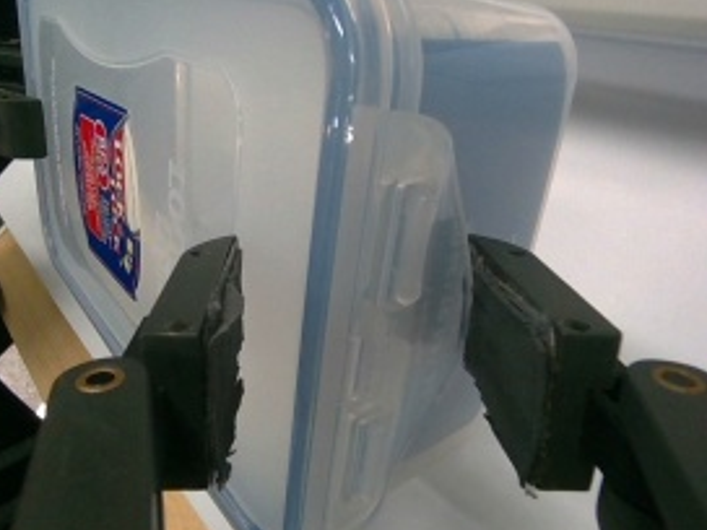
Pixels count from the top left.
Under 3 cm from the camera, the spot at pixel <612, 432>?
no

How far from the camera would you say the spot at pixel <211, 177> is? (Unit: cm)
Depth: 13.1 cm.

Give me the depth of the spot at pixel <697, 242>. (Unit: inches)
About 7.2 in.

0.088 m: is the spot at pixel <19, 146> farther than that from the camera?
yes

